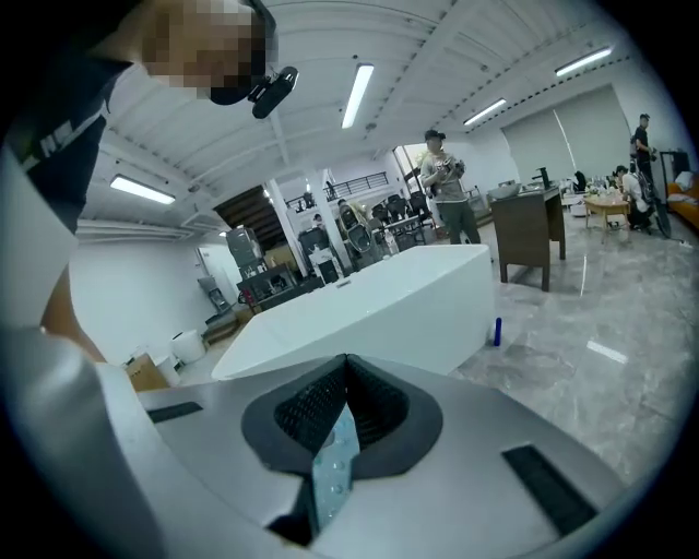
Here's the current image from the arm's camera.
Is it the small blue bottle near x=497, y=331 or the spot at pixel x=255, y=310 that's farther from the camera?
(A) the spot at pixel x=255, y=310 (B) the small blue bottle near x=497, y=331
A
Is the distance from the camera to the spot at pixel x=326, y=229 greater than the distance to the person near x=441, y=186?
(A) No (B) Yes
B
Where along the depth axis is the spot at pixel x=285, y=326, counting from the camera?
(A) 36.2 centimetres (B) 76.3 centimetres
B
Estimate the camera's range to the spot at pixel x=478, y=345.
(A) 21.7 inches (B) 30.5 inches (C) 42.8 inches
B
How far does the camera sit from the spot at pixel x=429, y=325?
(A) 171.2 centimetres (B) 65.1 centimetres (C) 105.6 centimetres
B
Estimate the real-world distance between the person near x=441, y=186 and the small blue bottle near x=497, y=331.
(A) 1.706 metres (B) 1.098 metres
A
